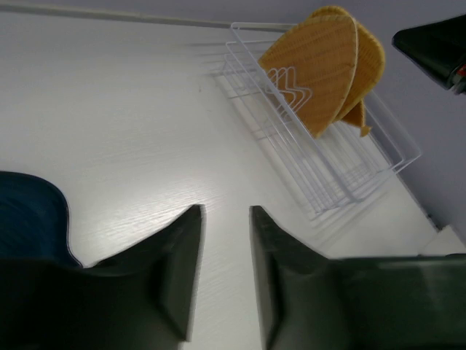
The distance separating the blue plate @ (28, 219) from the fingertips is 28.6 centimeters.
